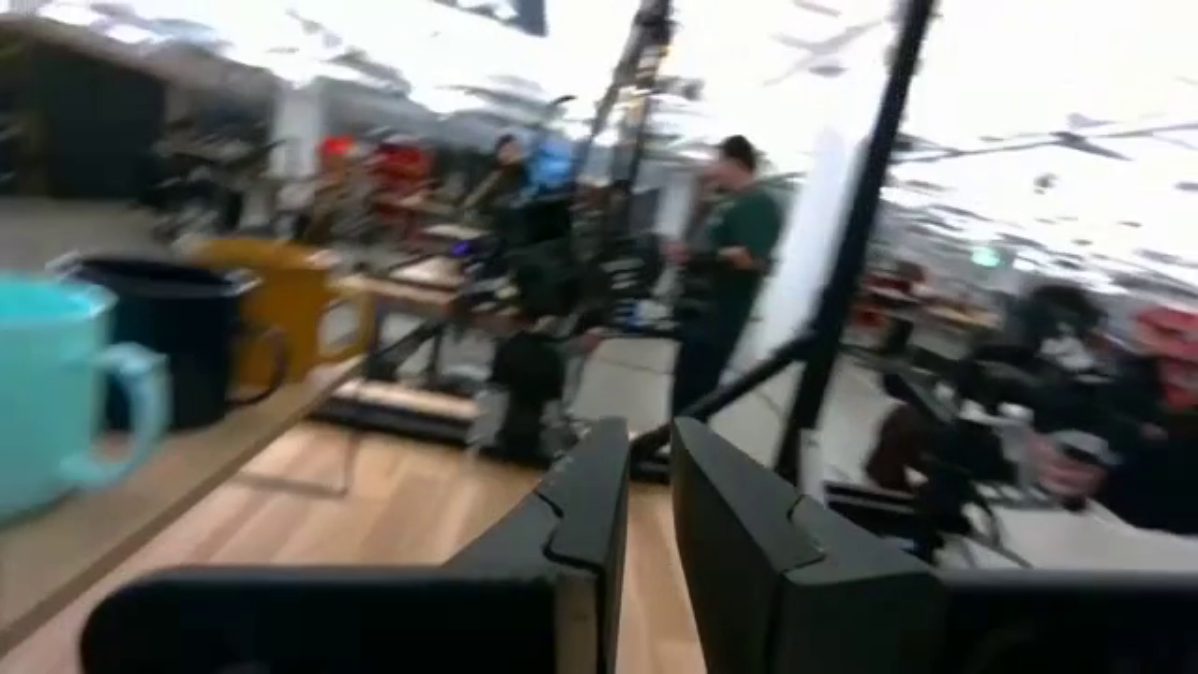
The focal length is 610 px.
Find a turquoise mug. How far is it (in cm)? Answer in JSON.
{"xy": [60, 410], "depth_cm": 25.6}
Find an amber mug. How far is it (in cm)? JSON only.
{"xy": [302, 302], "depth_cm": 47.0}
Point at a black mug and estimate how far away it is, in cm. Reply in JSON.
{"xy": [176, 315], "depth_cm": 34.6}
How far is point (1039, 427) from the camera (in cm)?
74.4
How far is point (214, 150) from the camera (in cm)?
486.6
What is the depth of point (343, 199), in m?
4.96
